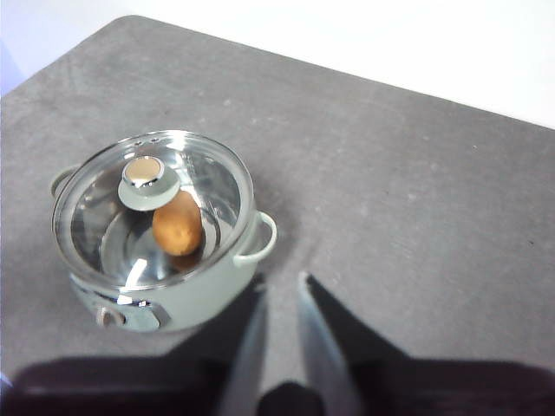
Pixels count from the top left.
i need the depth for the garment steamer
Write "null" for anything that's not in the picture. null
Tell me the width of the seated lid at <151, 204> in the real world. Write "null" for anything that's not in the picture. 23.6 cm
